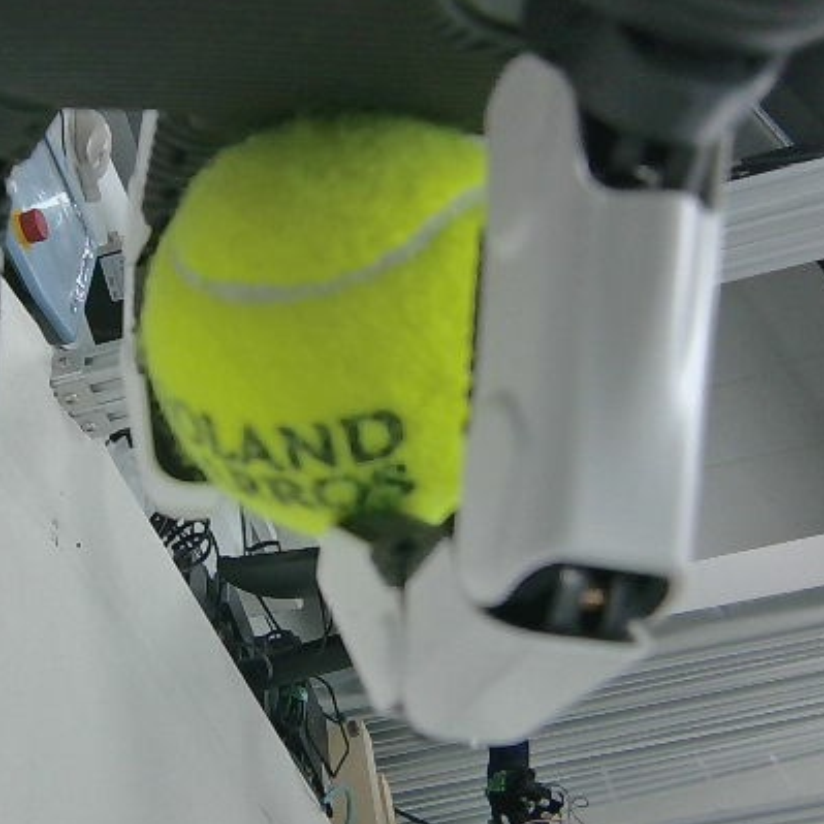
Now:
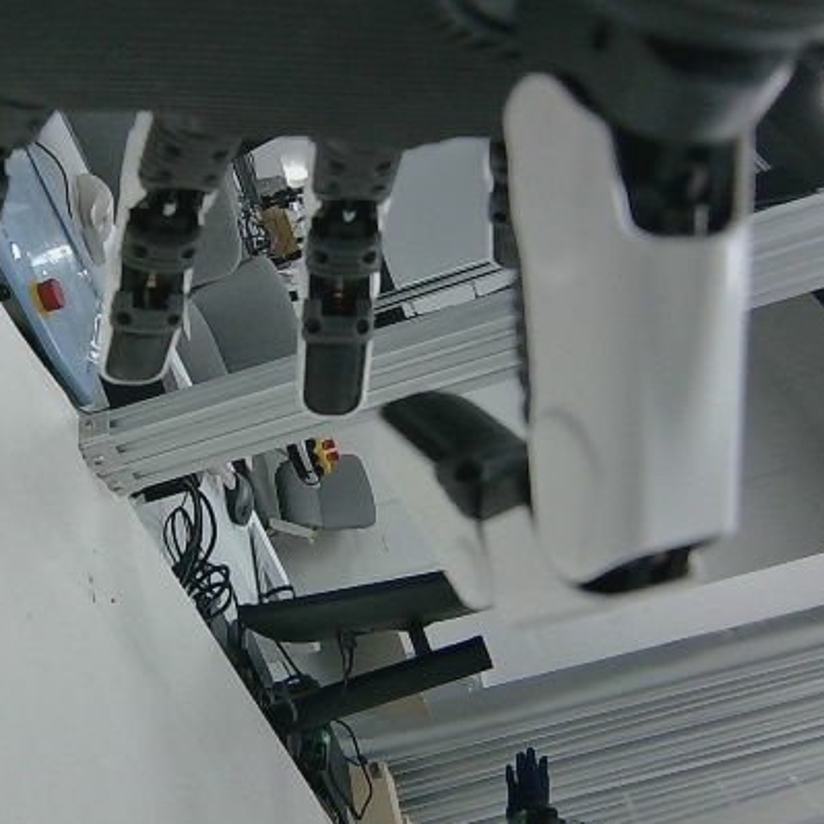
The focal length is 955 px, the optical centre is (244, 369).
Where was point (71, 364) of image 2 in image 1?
[53, 300]
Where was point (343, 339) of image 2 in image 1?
moved
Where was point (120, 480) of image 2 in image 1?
[93, 420]
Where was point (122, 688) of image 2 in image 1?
[84, 636]
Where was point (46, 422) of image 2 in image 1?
[14, 355]
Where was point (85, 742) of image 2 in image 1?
[38, 690]
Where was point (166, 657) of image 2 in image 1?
[134, 607]
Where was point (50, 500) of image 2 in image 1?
[14, 437]
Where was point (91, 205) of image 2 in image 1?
[87, 139]
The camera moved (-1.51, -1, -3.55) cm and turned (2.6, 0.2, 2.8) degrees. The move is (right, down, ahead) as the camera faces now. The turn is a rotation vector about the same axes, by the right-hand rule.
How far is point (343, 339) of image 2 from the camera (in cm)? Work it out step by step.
In image 1: it moved, so can't triangulate
Depth ≈ 22.4 cm
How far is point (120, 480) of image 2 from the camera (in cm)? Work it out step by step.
In image 1: (93, 420)
Lens distortion: small
Without the rotation = (93, 420) rotated by (-2.6, -0.2, -2.8) degrees = (93, 471)
Shift in x = 93 − 120 = -27 px
Pixels from centre = 93 − 244 = -151 px
Depth = (focal length × move right − pixels from centre × move ahead) ÷ shift = (955 × (-1.51) − (-151) × (-3.55)) ÷ (-27) = (-1442.05 − 536.05) ÷ (-27) = -1978.1 ÷ (-27) = 73.3 cm
